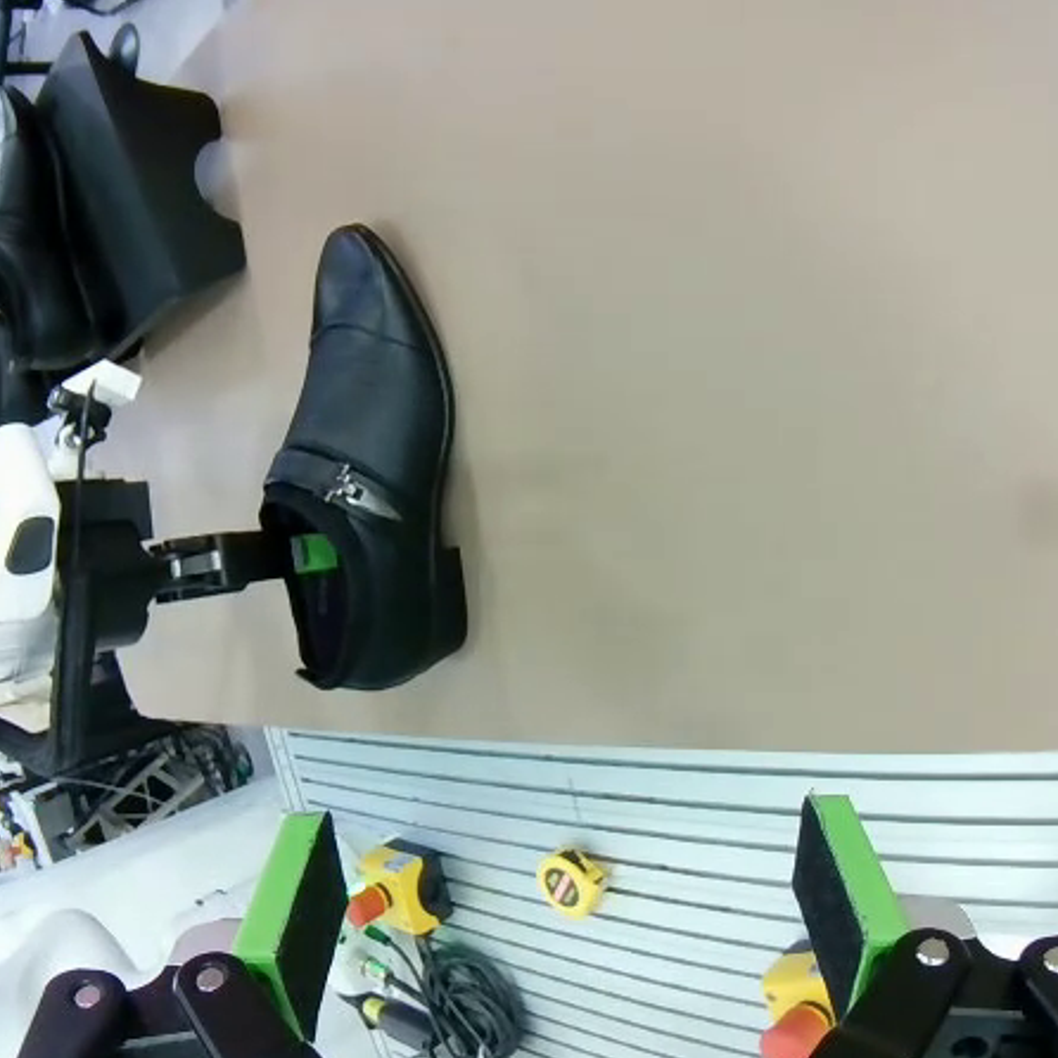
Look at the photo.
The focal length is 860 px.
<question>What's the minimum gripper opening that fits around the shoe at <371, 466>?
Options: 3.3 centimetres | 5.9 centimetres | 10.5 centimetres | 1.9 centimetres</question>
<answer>10.5 centimetres</answer>
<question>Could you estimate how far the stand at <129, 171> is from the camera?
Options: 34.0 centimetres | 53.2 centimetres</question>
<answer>53.2 centimetres</answer>
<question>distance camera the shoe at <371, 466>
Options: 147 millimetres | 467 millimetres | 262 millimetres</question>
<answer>467 millimetres</answer>
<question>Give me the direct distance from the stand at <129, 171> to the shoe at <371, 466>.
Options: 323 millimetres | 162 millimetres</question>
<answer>323 millimetres</answer>
